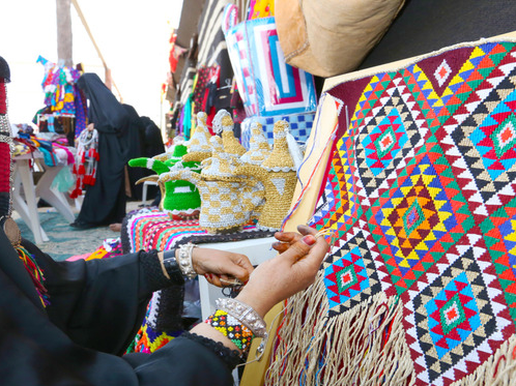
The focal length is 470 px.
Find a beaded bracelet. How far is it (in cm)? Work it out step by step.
Pixel: (244, 316)
Endpoints: (219, 298), (267, 333)
Apparent size = sqrt((267 - 219)^2 + (333 - 298)^2) = 59 px
Physical size ≈ 7.5 cm
Depth = focal length * physical size / apparent size = 470 * 7.5 / 59 = 59.7 cm
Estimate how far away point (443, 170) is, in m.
0.622
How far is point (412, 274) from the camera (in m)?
0.645
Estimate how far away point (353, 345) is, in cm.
68.2
